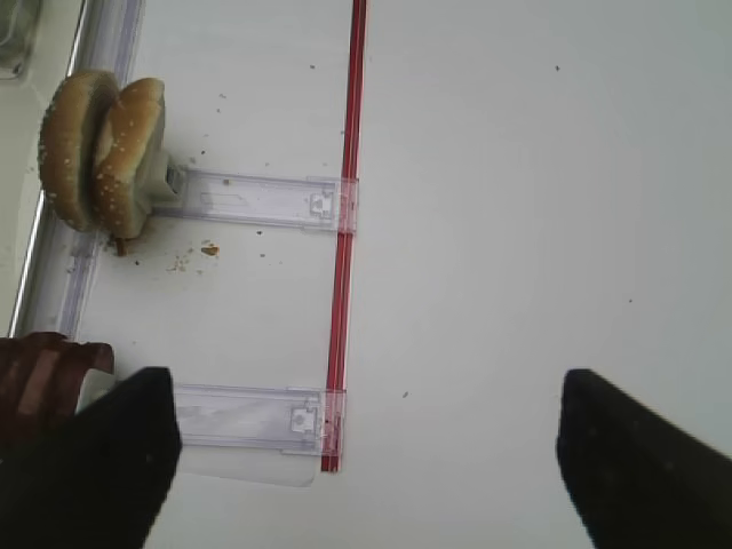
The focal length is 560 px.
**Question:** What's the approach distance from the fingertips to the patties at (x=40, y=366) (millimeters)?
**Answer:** approx. 140 millimeters

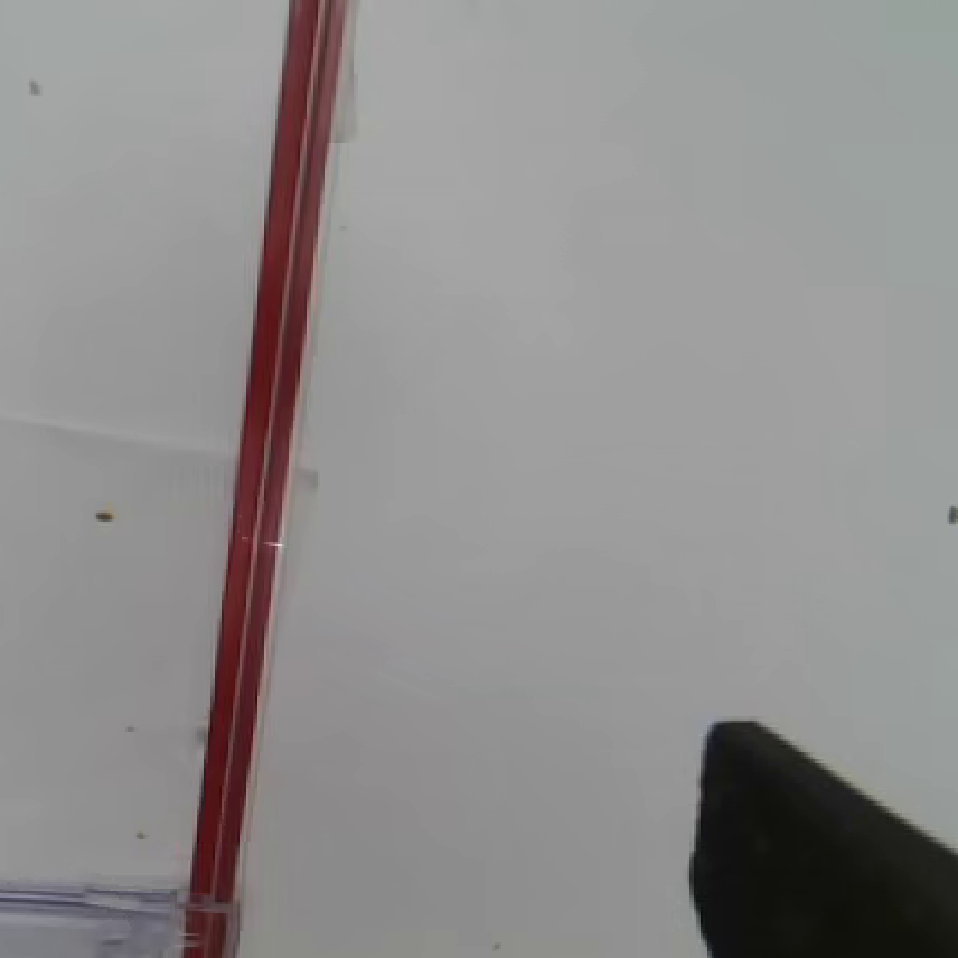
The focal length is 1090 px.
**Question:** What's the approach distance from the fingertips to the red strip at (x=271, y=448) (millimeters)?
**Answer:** approx. 116 millimeters

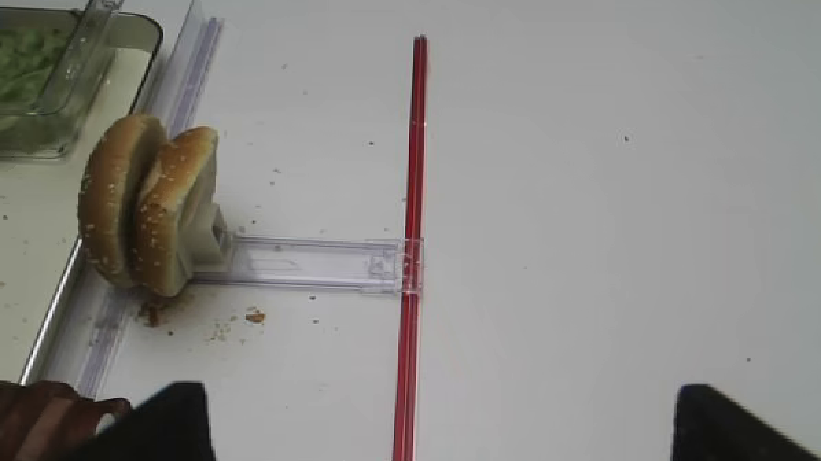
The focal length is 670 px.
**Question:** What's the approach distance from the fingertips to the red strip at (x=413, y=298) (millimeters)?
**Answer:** approx. 258 millimeters

